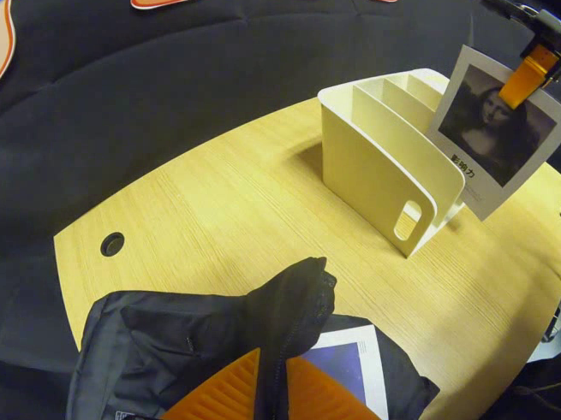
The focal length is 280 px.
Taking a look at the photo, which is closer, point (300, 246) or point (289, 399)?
point (289, 399)

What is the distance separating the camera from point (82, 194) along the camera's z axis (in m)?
0.472

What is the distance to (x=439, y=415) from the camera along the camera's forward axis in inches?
8.79

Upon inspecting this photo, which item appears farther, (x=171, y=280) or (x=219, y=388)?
(x=171, y=280)

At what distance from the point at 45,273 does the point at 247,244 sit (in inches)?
20.98

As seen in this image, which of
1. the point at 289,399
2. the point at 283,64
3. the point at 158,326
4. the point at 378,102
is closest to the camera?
the point at 289,399

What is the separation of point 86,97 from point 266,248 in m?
0.428

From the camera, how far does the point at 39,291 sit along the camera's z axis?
44.6 cm

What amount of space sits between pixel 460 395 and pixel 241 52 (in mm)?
758

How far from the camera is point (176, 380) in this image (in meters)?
0.234

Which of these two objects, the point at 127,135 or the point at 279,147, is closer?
the point at 127,135

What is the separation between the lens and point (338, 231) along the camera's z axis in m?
0.438

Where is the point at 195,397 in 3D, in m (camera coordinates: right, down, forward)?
(-0.033, 0.082, 0.079)

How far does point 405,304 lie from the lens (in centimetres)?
34.5

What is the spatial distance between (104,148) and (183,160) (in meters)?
0.194

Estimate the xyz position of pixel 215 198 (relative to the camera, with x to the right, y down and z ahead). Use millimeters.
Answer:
(-123, -28, 509)

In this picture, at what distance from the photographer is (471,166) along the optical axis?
324 millimetres

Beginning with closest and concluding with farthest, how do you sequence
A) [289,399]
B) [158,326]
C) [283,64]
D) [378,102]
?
[289,399], [158,326], [378,102], [283,64]

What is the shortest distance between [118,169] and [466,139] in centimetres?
62.5

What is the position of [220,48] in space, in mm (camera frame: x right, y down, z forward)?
(-104, -353, 424)

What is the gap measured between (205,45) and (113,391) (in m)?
0.620

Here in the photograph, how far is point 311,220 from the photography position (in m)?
0.456

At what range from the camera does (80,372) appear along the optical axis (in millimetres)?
216
